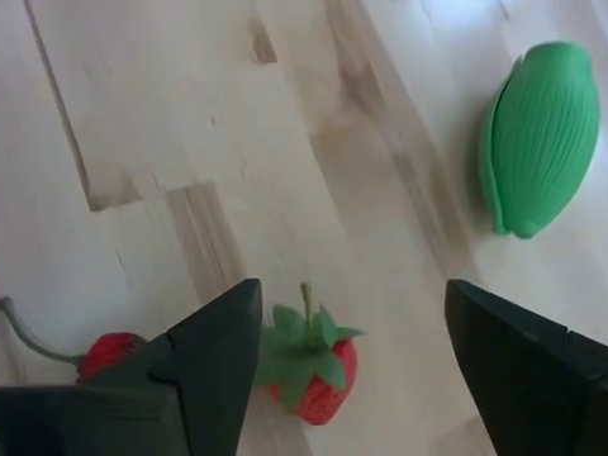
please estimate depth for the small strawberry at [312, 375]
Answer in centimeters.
Somewhere near 12.3 cm.
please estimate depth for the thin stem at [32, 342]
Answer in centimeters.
Somewhere near 13.6 cm.
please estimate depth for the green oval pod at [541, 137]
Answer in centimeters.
Somewhere near 17.3 cm.
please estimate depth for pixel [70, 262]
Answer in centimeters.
Somewhere near 14.6 cm.
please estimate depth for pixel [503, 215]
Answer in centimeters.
Somewhere near 18.1 cm.
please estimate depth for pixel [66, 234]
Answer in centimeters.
Somewhere near 14.7 cm.
